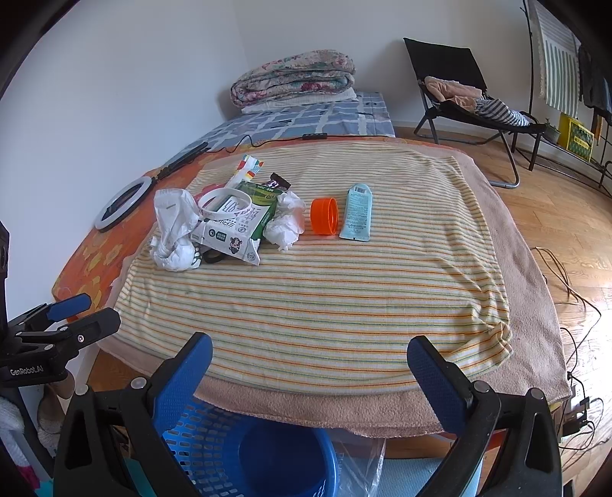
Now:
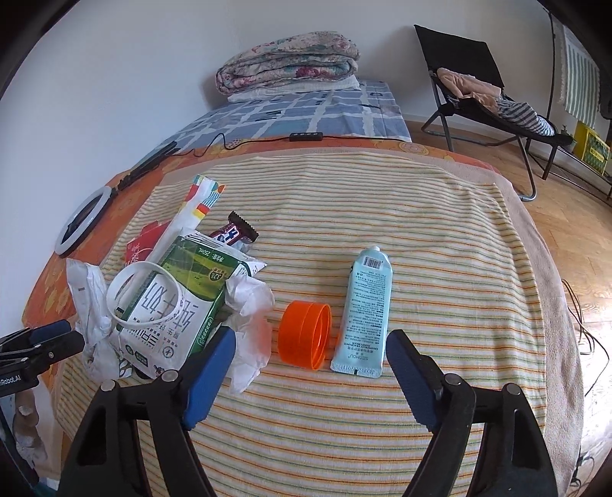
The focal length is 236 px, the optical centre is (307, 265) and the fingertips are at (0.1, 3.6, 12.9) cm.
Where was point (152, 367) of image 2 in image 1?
[229, 240]
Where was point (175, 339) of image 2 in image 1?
[246, 224]
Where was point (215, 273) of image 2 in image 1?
[269, 196]
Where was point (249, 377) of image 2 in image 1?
[292, 240]
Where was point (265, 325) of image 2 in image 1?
[301, 214]
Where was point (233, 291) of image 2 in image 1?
[282, 200]
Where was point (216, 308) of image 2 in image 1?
[271, 211]
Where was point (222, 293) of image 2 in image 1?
[275, 203]
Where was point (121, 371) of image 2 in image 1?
[194, 259]
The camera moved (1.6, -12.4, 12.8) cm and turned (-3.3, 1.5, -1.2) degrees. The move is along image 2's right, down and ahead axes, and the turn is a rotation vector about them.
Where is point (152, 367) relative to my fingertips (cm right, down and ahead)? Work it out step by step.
Match in image 1: (229, 240)
Lens distortion: too large to triangulate
Depth ≈ 13.7 cm
Right of the camera ≈ -11.7 cm
Down from the camera ≈ 7.7 cm
Offset = (right, down, depth) - fingertips = (-11.7, 7.7, 13.7) - (0.1, 3.6, 12.9) = (-11.8, 4.1, 0.8) cm
Between the fingers? no
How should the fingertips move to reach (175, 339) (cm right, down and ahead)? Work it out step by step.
Match in image 1: (246, 224)
Lens distortion: too large to triangulate
Depth ≈ 14.8 cm
Right of the camera ≈ -9.8 cm
Down from the camera ≈ 5.5 cm
Offset = (right, down, depth) - fingertips = (-9.8, 5.5, 14.8) - (0.1, 3.6, 12.9) = (-9.9, 1.9, 1.9) cm
Between the fingers? no
